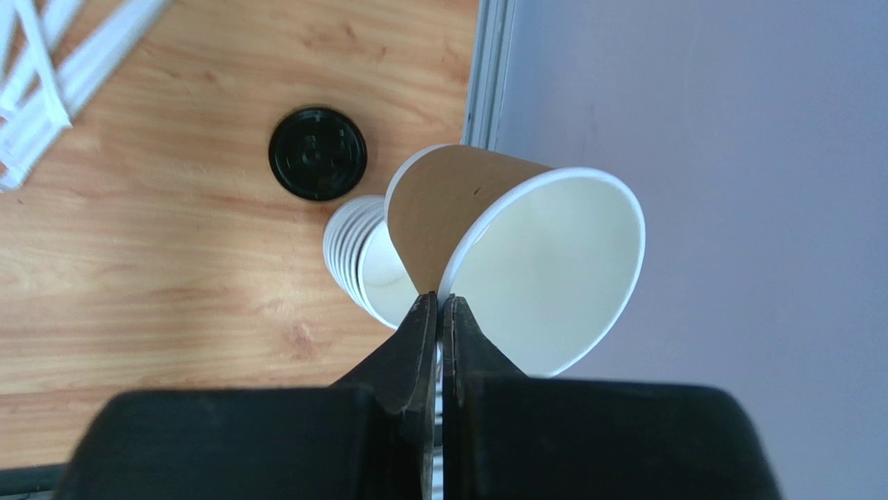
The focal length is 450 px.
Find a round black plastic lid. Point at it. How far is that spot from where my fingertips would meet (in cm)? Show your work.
Where the fingertips would meet: pixel (436, 300), depth ≈ 14.9 cm
Round black plastic lid: pixel (317, 153), depth ≈ 43.4 cm
Forward = object depth - fingertip depth = 43.4 - 14.9 = 28.5 cm
Right of the fingertips ≈ -11.7 cm
Down from the fingertips ≈ -10.9 cm
Distance = √(forward² + right² + down²) = √(28.5² + (-11.7)² + (-10.9)²) = 32.7 cm
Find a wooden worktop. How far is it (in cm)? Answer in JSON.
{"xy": [188, 260], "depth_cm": 42.6}
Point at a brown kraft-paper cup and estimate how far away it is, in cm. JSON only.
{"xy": [458, 204], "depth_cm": 14.9}
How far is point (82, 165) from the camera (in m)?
0.38
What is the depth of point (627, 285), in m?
0.18
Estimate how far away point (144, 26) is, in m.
0.38
